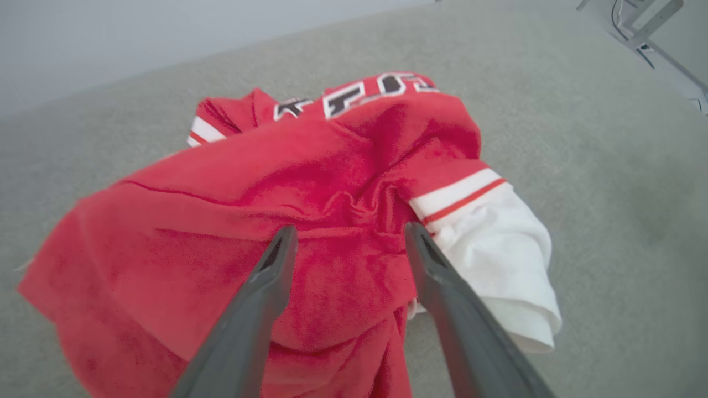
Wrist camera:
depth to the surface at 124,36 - 31.4cm
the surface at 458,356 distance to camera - 6.2cm
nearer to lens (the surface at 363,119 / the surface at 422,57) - the surface at 363,119
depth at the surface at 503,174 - 21.1cm
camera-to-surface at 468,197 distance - 15.0cm
